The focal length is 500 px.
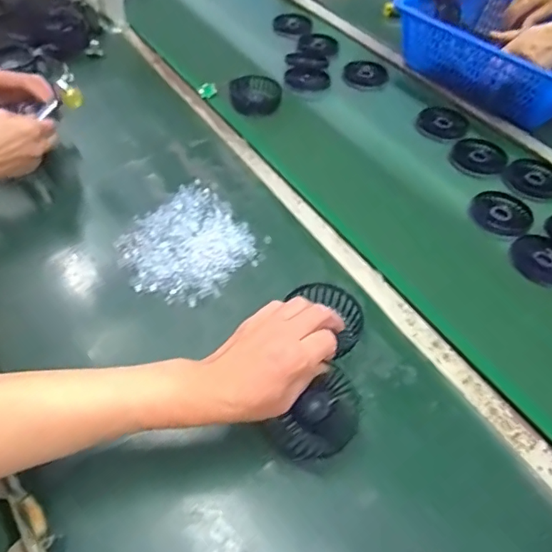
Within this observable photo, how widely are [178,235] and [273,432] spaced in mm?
280

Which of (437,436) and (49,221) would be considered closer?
(437,436)

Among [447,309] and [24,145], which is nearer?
[24,145]

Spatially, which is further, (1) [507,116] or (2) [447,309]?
(1) [507,116]

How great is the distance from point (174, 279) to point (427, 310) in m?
0.346

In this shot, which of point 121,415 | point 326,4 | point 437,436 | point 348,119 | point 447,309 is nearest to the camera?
point 121,415

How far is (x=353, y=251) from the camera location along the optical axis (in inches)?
25.68

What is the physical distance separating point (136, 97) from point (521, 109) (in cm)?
65.2

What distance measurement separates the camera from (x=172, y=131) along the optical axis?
79.3cm

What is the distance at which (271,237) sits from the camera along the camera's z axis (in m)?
0.646

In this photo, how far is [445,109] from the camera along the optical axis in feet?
2.891

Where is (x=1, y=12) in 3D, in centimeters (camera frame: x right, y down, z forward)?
(-50.0, -48.0, 91.0)

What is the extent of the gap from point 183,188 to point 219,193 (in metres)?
0.051

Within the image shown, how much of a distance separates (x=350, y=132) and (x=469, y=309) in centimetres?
35.0

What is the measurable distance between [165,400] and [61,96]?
0.451 metres

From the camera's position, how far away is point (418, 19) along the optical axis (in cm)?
91.2

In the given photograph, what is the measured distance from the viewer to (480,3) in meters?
1.027

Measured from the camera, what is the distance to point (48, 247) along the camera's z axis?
67.8 cm

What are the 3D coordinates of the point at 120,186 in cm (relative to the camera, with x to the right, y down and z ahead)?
(-22.6, -12.9, 72.5)

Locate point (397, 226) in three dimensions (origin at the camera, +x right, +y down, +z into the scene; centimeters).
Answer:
(17.7, -7.2, 72.8)

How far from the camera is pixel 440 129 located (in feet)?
2.765

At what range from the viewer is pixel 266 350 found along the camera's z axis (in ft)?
1.314

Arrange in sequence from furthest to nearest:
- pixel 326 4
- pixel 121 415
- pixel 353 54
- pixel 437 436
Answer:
pixel 326 4 → pixel 353 54 → pixel 437 436 → pixel 121 415
